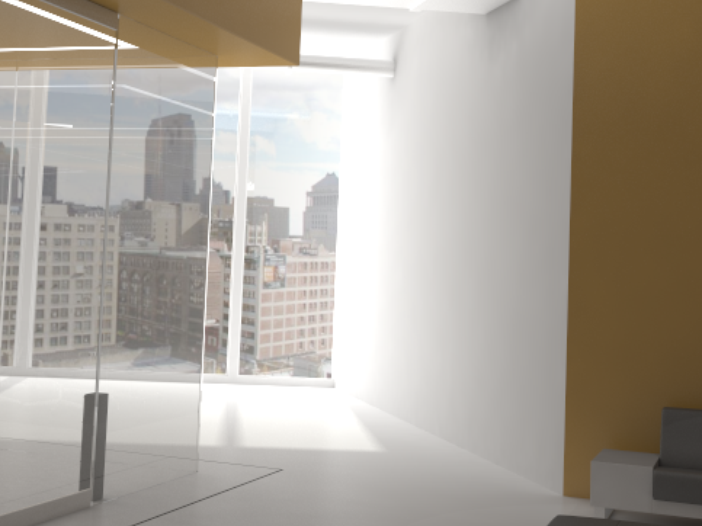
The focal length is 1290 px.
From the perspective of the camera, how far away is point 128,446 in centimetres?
897

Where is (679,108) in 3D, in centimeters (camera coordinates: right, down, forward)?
(246, -118, 996)

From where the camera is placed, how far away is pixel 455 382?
12.8 m

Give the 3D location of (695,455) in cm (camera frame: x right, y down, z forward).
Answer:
(237, 132, 943)

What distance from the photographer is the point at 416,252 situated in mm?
14294

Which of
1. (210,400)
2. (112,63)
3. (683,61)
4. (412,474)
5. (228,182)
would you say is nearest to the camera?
(112,63)

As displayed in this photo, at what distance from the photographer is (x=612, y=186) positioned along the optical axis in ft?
33.1

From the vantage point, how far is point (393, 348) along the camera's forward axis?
15.1 metres

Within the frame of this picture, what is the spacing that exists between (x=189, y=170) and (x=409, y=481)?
9.80 feet

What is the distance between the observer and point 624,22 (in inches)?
397

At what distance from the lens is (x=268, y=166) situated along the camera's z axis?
17.8 metres

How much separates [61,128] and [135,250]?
4.37 ft

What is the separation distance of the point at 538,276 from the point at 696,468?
209 cm

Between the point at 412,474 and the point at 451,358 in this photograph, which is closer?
the point at 412,474

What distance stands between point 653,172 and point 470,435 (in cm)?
346

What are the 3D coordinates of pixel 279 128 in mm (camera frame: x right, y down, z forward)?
(-986, -1867, 17845)

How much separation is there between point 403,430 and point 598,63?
16.3ft

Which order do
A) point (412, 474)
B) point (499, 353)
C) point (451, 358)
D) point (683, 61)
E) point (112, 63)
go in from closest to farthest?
point (112, 63) → point (683, 61) → point (412, 474) → point (499, 353) → point (451, 358)

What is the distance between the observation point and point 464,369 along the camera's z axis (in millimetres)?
12564

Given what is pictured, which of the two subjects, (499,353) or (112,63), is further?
(499,353)

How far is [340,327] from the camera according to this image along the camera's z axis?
1778 cm

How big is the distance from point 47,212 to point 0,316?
770 millimetres

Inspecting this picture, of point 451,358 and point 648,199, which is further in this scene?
point 451,358
